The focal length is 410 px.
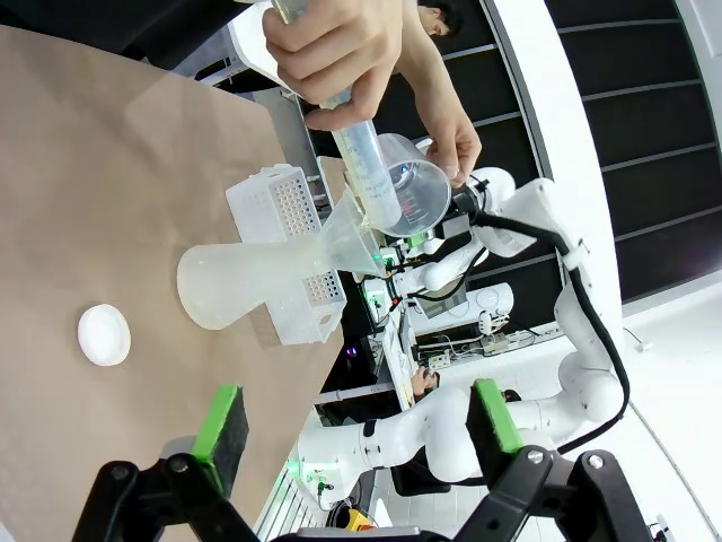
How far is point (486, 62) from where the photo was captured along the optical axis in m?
3.893

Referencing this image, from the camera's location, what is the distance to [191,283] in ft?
1.395

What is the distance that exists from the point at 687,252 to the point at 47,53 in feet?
19.301

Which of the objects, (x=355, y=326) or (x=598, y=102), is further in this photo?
(x=598, y=102)

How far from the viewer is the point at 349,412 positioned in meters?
2.471

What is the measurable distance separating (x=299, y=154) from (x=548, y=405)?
4040mm

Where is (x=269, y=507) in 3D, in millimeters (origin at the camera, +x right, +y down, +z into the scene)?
(-174, 442, 692)

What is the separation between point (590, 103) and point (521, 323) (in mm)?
2744

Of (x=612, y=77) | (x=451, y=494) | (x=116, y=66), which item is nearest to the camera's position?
(x=116, y=66)

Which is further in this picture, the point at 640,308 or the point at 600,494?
the point at 640,308

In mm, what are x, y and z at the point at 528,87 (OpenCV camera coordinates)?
(1788, -2017, 3728)

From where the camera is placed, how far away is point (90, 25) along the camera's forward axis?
0.313 m

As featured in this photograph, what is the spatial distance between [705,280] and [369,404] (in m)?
4.917

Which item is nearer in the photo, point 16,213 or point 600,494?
point 600,494

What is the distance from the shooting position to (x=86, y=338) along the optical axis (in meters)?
0.277

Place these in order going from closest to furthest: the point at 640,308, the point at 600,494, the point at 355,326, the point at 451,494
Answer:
the point at 600,494
the point at 355,326
the point at 451,494
the point at 640,308

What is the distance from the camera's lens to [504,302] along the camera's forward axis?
12.169 ft

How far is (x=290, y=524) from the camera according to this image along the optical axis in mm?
736

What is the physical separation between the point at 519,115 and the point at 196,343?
4491 millimetres

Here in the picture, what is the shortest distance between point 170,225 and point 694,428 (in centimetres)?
384.9

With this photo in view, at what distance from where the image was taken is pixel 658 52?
326.0 cm

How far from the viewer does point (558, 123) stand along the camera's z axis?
148.83 inches

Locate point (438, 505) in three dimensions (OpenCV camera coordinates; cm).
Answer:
(59.2, 169.2, 269.4)
